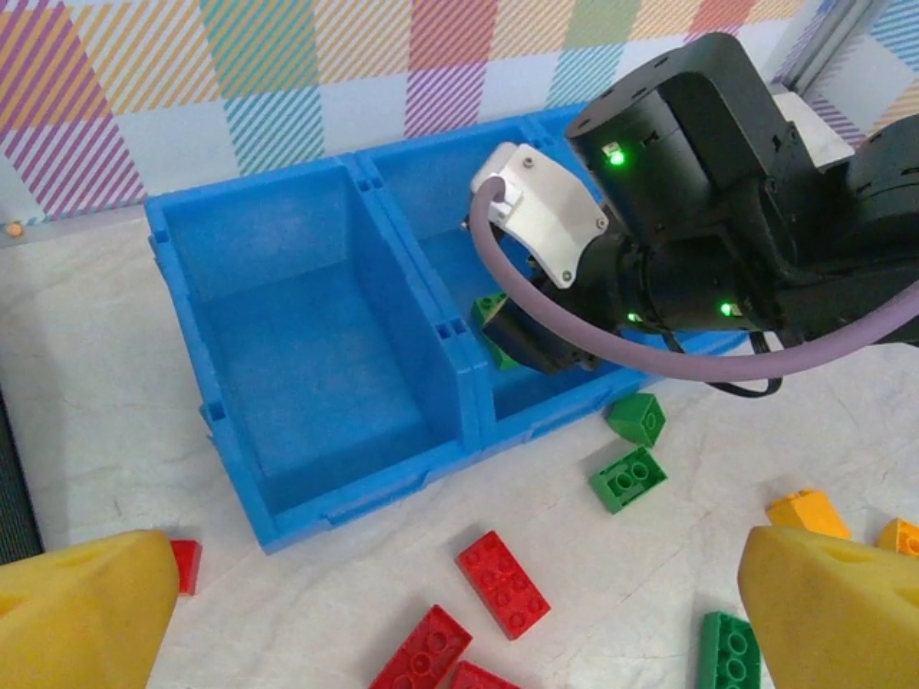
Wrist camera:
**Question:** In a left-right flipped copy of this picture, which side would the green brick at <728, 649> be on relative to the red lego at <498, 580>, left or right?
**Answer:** left

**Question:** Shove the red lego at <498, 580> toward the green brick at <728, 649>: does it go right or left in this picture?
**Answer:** right

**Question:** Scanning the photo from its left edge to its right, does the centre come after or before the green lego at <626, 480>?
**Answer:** before

